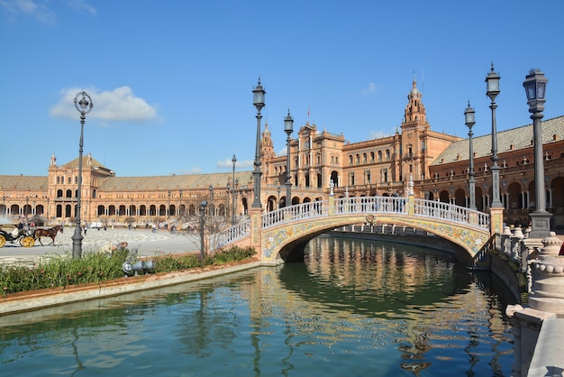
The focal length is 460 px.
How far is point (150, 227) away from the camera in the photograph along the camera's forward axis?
238 ft

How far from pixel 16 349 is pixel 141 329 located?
2.67m

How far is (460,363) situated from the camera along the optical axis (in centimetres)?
881

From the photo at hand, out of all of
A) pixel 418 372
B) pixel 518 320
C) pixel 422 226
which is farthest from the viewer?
pixel 422 226

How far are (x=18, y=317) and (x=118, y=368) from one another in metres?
4.69

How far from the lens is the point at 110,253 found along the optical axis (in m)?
16.5

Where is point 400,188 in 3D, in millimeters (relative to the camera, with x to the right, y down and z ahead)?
(19418, -74, 75062)

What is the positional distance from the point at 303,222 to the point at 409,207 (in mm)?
5231

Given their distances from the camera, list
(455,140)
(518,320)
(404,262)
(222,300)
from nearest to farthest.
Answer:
(518,320) < (222,300) < (404,262) < (455,140)

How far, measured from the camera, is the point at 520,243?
14719 millimetres

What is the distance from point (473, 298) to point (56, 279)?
13186mm

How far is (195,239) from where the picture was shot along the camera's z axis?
33.8 metres

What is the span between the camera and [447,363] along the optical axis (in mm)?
8828

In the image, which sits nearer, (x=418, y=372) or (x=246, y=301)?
(x=418, y=372)

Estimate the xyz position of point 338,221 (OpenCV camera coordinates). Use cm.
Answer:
(281, 164, 2286)

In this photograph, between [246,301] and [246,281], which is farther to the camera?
[246,281]

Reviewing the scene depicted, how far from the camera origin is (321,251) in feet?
115

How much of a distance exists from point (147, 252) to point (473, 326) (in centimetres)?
1696

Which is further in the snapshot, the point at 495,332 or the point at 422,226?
the point at 422,226

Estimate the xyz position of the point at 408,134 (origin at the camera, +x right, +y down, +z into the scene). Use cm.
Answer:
(2101, -890, 7600)

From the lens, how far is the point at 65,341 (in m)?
9.99

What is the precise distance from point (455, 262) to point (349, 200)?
8313 mm

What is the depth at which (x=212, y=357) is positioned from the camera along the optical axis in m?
9.20
